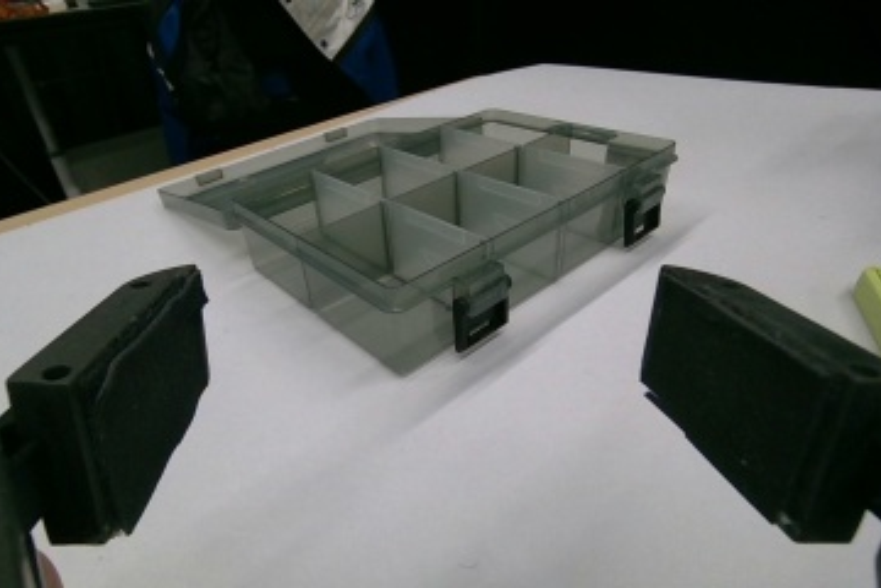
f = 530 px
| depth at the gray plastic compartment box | 23.9 cm |
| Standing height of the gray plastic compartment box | 4.1 cm |
